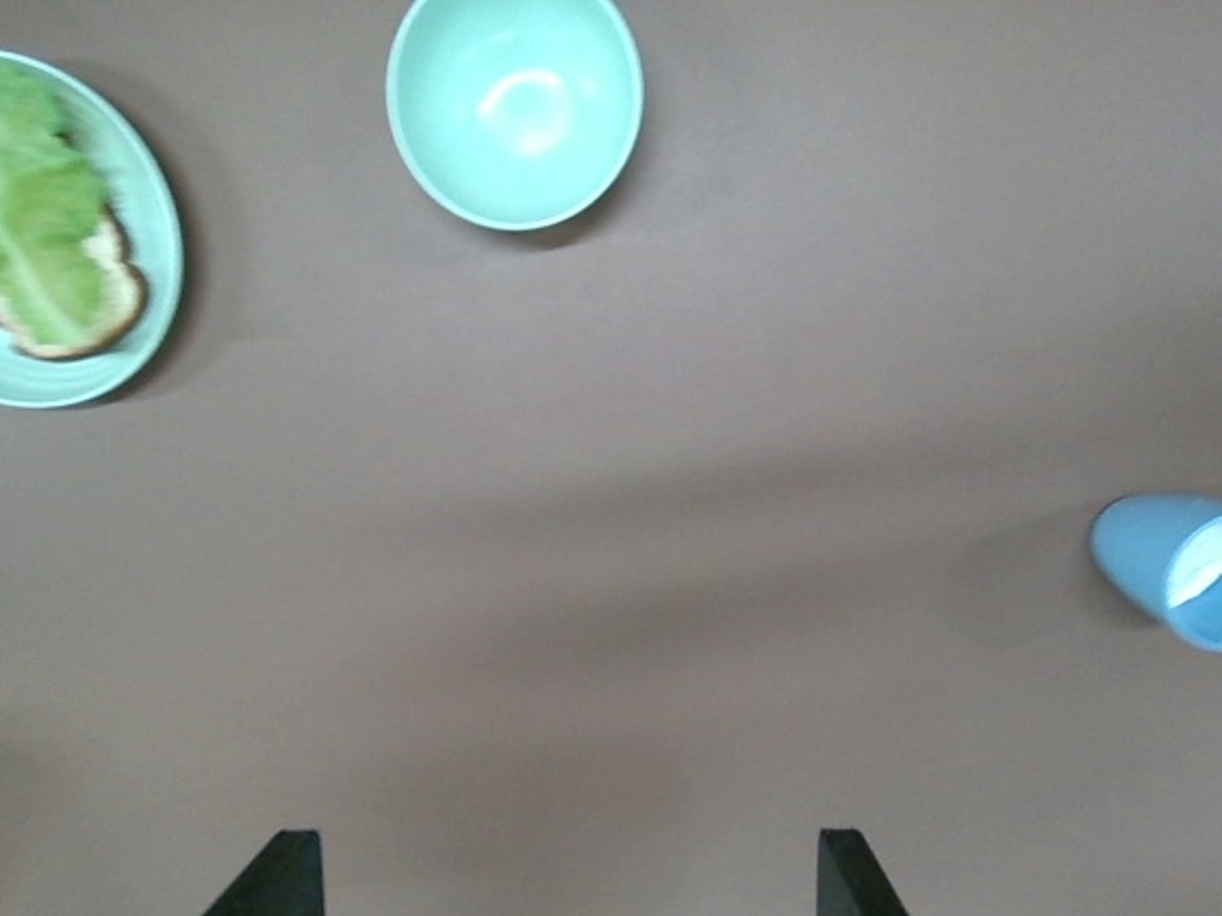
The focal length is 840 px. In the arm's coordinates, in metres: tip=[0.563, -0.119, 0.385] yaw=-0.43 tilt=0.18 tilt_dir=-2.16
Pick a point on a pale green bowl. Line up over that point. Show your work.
Pale green bowl: pixel (515, 96)
Where the gripper would land: (625, 463)
Error right in the image ≈ -0.059 m
Error up in the image ≈ 0.218 m
Image right, in the arm's axes = (cos(yaw), sin(yaw)) = (cos(-0.43), sin(-0.43)) = (0.909, -0.417)
Image up, in the arm's axes = (-sin(yaw), cos(yaw)) = (0.417, 0.909)
Move = error right · image right + error up · image up = -0.059 · (0.909, -0.417) + 0.218 · (0.417, 0.909) = (0.037, 0.223) m
Goal = tip + move = (0.563, -0.119) + (0.037, 0.223) = (0.600, 0.104) m
Length of the move = √(0.037² + 0.223²) = 0.226 m
Lined up before moving (within 0.02 m)? 0.226 ≥ 0.02, so no
